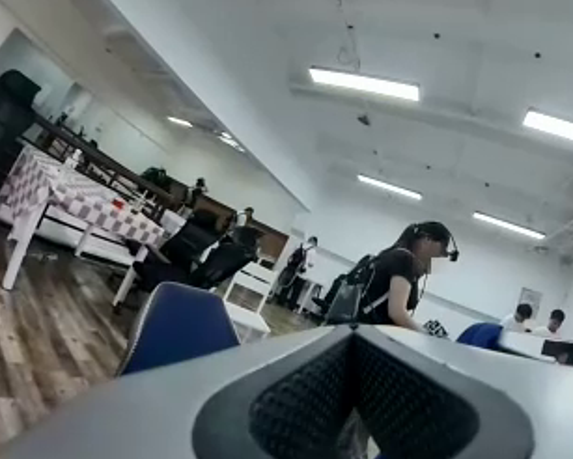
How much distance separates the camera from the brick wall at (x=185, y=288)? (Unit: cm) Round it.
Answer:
Brick wall not visible
Find a chair and give the pixel.
Answer:
(x=180, y=325)
